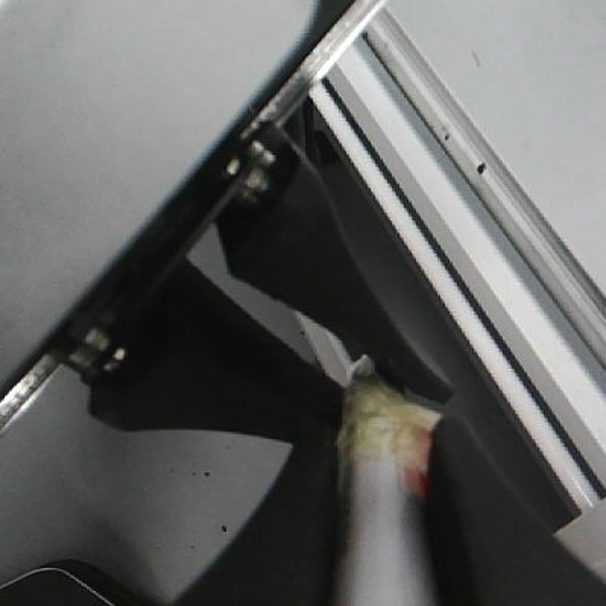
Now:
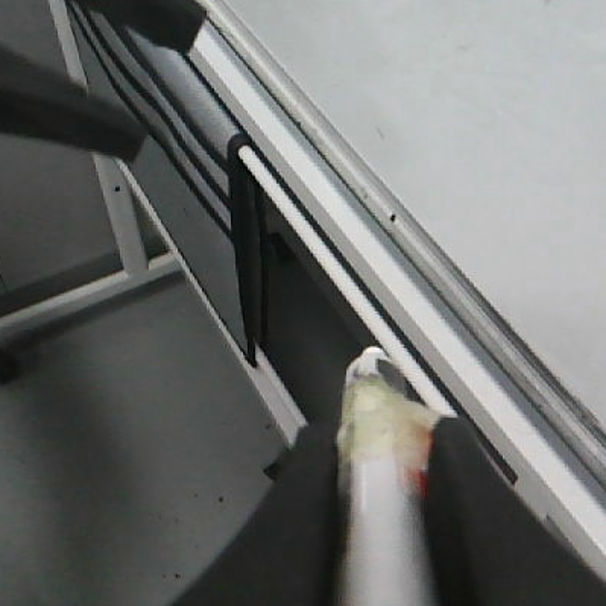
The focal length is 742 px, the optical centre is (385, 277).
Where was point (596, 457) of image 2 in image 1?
out of view
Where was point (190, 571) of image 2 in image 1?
[226, 485]
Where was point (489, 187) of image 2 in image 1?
out of view
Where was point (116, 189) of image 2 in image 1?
hidden
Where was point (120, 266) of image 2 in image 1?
hidden
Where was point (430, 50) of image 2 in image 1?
out of view
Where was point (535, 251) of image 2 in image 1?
out of view
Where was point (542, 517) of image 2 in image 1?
out of view
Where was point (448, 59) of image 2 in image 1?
out of view
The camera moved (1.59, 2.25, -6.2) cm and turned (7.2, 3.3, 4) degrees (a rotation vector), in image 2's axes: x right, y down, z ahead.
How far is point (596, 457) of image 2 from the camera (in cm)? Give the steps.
Same point in image 1: out of view, so can't triangulate
Depth by eye ≈ 27.7 cm
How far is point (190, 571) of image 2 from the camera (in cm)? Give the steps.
Same point in image 1: (226, 485)
Lens distortion: small
With the camera's turn undone = (226, 485) rotated by (-7.2, -3.3, -4) degrees = (191, 607)
Parallax in y = 607 − 571 = 36 px
Pixels from centre = 607 − 277 = 330 px
Depth = (focal length × move down − pixels from centre × move ahead) / parallax = (742 × 2.25 − 330 × (-6.2)) / 36 = (1669.5 − (-2046)) / 36 = 3715.5 / 36 = 103.2 cm
